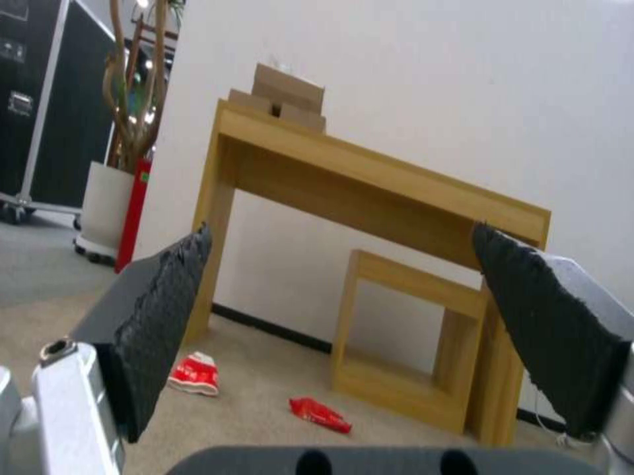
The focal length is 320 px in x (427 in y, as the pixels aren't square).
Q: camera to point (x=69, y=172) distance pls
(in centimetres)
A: 250 cm
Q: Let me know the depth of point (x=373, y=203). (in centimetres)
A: 154 cm
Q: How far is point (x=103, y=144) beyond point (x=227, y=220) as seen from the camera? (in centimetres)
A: 123 cm
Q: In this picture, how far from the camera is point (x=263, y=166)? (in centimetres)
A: 156 cm
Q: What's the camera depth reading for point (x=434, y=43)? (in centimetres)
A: 188 cm
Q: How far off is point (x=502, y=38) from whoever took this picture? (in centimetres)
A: 188 cm
